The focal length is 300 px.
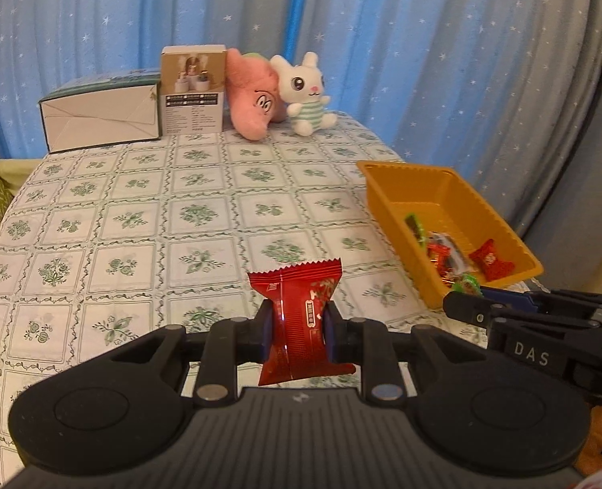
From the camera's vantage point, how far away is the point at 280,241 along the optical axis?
0.391m

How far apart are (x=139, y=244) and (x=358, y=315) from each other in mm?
282

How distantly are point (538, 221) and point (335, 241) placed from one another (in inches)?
47.66

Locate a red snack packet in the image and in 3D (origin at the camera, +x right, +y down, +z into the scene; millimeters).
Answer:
[300, 301], at (0, 28, 143)

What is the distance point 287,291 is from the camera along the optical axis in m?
0.146

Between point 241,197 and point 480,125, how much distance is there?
998 mm

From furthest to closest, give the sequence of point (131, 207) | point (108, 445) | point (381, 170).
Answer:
1. point (381, 170)
2. point (131, 207)
3. point (108, 445)

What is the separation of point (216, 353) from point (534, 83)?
1303mm

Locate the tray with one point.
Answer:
(391, 193)

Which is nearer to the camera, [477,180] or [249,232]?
[249,232]

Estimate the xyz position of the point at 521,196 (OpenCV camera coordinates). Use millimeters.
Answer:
(960, -198, 1034)

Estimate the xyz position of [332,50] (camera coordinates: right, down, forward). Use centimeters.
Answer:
(8.9, -53.9, 70.7)

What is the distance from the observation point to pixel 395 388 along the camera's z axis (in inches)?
2.45

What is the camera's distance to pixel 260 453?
0.044 metres

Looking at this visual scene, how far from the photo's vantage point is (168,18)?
0.630 m

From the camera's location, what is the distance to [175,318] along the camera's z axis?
0.930ft

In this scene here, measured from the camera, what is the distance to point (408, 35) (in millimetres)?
713

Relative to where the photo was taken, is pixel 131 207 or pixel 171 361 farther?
pixel 131 207

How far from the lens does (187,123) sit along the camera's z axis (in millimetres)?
569
